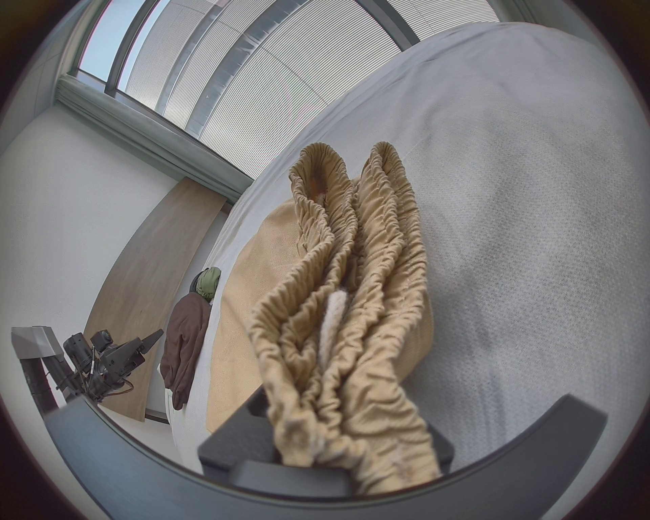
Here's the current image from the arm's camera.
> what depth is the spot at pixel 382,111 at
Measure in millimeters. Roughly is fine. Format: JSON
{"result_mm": 210}
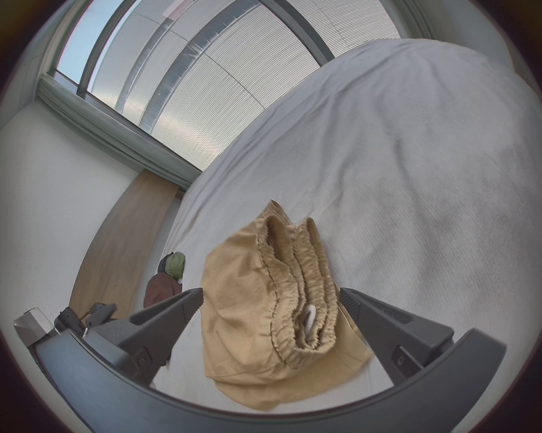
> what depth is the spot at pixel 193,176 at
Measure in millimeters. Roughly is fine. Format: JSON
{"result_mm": 1220}
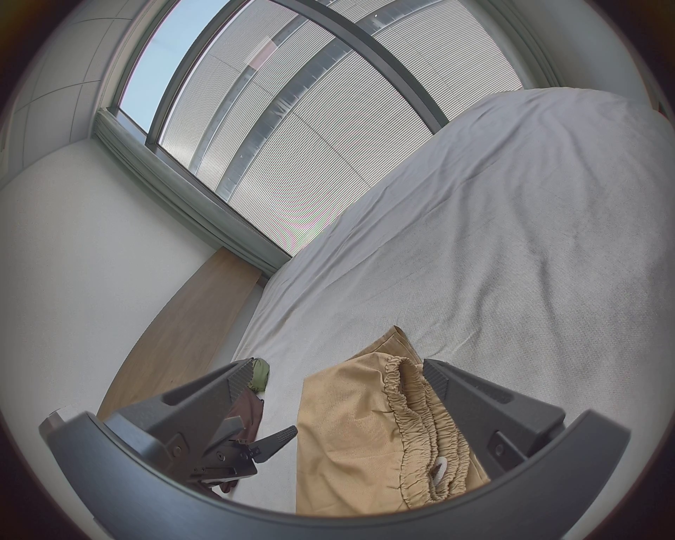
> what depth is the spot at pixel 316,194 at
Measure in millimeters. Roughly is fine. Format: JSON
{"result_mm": 1170}
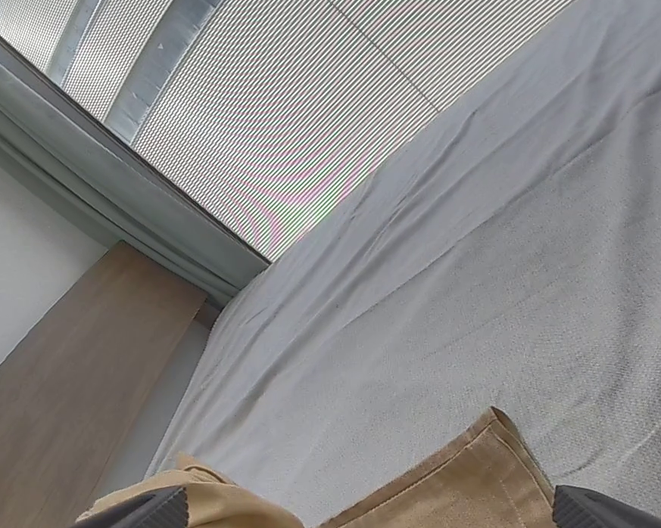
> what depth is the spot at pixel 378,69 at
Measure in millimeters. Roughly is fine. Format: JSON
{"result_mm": 1103}
